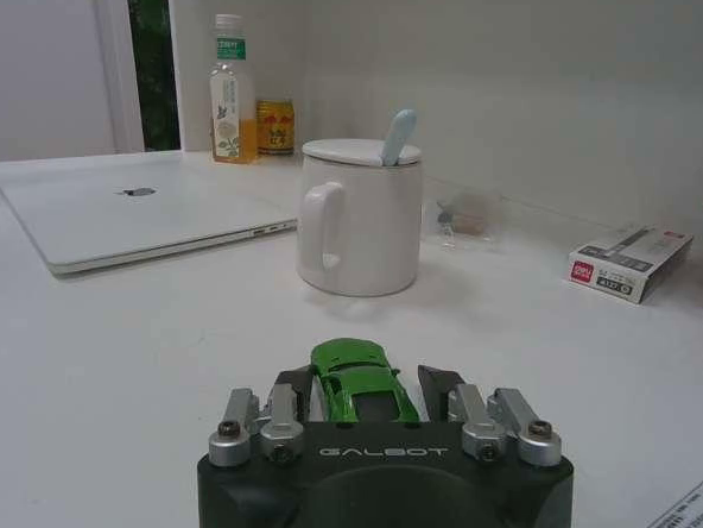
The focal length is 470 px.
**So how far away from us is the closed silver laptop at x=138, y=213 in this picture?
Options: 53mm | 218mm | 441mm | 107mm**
441mm

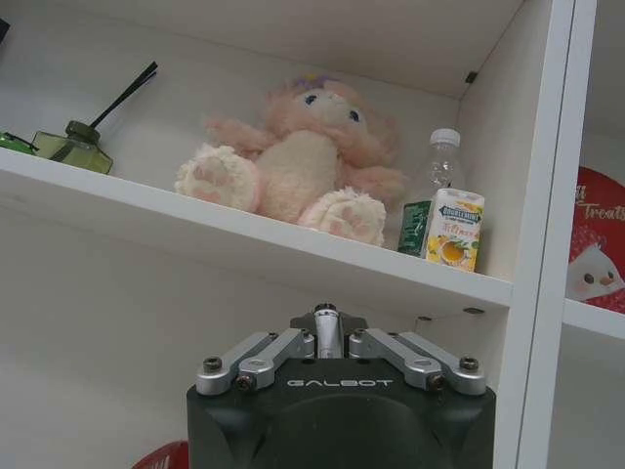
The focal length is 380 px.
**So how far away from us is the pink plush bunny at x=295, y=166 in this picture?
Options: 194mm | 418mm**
418mm

